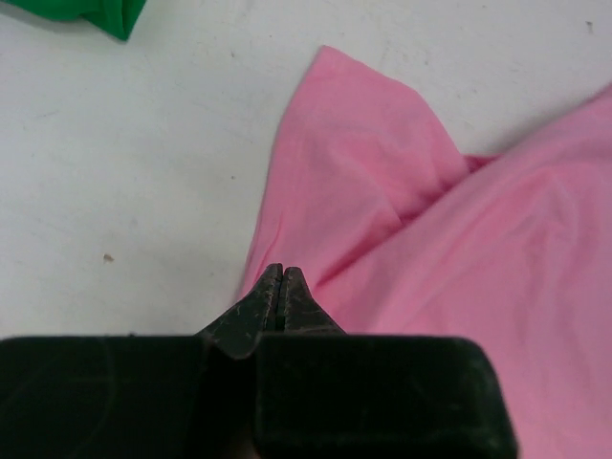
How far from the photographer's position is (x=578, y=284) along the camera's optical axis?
0.284 metres

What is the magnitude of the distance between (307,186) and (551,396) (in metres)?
0.239

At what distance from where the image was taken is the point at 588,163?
0.954 ft

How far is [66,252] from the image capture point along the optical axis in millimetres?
255

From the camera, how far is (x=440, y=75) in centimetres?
28.5

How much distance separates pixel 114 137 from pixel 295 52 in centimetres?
14.4

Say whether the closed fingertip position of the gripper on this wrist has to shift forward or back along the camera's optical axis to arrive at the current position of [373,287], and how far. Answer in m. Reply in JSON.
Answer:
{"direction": "forward", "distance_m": 0.107}

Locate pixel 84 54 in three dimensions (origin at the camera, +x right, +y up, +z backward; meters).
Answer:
(-0.152, 0.126, -0.263)

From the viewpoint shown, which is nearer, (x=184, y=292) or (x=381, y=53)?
(x=184, y=292)

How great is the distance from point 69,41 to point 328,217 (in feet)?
0.728

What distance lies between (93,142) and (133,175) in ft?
0.118

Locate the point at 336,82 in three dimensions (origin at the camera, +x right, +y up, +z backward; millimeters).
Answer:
(28, 111, -277)

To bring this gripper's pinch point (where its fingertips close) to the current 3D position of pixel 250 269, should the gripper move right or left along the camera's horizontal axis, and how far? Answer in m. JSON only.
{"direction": "left", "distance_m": 0.029}

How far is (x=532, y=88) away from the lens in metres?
0.291

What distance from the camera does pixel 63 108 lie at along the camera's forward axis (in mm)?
260

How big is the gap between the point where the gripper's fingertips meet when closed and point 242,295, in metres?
0.121

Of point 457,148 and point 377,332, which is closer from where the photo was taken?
point 377,332

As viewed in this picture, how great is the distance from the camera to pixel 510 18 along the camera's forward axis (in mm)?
292

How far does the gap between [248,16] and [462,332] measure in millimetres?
280

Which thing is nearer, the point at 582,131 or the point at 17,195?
the point at 17,195

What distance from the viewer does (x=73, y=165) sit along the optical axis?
0.848 feet

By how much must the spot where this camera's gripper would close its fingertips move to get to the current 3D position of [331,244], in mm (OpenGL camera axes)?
(28, 9, -118)

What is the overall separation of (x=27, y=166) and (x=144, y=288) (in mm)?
116

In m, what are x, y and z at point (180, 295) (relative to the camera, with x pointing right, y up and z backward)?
(-0.082, -0.044, -0.260)

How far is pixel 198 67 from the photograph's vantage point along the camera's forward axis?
27.0 cm
